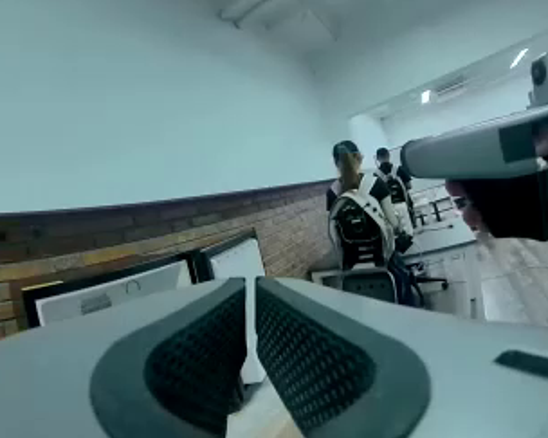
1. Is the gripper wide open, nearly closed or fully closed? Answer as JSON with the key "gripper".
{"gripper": "nearly closed"}
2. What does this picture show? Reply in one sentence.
A gripper with dark textured pads is in the foreground of a bright room, where two people wearing backpacks stand near a brick wall and a white desk.
3. Which object, pixel [195, 31] or the point located at [107, 287], has more distance to the camera?
pixel [195, 31]
4. Which of these is closer to the viewer: pixel [395, 78] or pixel [36, 152]?
pixel [36, 152]
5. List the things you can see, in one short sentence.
I can see a gripper, two people with backpacks, a brick wall, a large pale panel, dark-framed boards, a white desk and a grey cylindrical object.
6. Guess how far pixel [413, 49] is from the lens.
2.67 m
